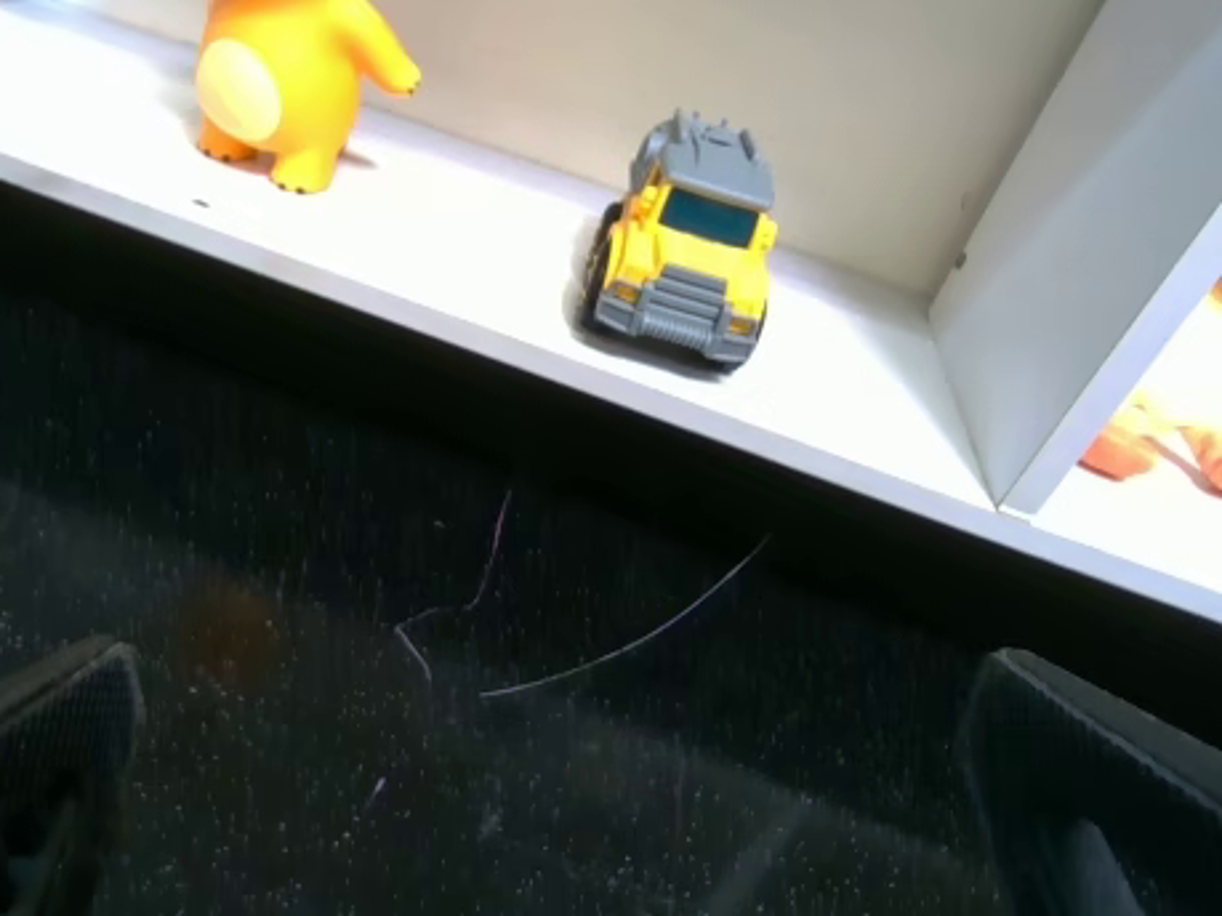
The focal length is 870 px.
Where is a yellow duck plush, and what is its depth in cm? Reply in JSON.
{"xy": [296, 33], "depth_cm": 32.5}
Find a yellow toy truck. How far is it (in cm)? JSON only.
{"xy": [674, 272], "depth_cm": 28.9}
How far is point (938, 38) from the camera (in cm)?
39.0
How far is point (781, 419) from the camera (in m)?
0.309
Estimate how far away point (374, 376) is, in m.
0.435
